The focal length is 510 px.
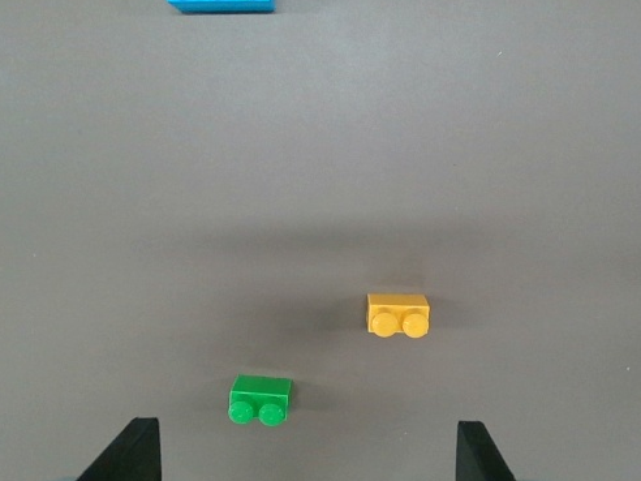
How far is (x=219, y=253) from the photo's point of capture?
1.809 ft

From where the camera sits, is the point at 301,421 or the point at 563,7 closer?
the point at 563,7

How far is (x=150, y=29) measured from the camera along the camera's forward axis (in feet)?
1.652

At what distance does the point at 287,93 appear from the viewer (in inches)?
20.15

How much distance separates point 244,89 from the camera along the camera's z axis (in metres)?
0.513

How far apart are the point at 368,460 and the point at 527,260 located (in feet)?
0.993

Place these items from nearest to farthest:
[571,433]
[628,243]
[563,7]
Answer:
1. [563,7]
2. [628,243]
3. [571,433]

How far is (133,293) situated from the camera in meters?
0.566

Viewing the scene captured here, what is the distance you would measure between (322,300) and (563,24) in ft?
1.229

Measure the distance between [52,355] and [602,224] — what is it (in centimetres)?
62.9

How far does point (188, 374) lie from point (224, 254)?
0.151 m

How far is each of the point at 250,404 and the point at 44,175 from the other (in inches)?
12.79

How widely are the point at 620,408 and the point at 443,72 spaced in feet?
1.443

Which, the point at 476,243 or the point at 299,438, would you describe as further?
the point at 299,438

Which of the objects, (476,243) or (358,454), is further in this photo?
(358,454)

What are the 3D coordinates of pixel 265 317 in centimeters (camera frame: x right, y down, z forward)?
(-6.1, 8.6, 56.6)

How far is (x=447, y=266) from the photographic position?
54.5 centimetres

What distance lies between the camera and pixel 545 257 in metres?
0.538

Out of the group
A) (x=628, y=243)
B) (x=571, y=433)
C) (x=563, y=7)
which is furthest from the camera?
(x=571, y=433)

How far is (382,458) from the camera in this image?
0.601 m

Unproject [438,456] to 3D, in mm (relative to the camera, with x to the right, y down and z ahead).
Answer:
(142, 260, 598)

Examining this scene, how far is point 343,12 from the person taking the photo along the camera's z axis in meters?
0.493

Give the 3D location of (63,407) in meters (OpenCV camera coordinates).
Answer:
(-0.301, 0.196, 0.601)
